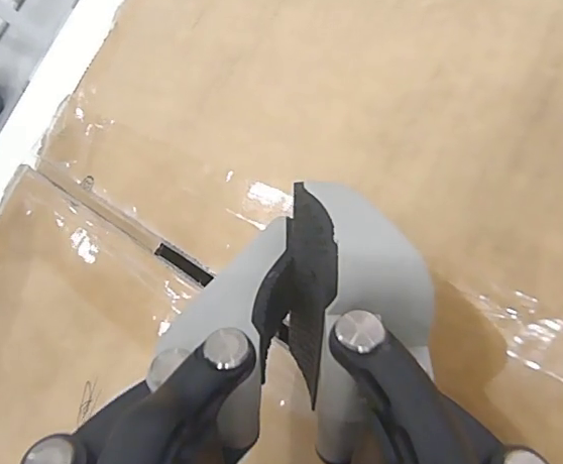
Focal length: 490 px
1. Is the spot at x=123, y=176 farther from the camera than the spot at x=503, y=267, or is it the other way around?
The spot at x=123, y=176.
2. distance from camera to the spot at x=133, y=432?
2.8 in.
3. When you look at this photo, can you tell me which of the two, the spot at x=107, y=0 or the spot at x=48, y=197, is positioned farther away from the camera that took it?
The spot at x=107, y=0.
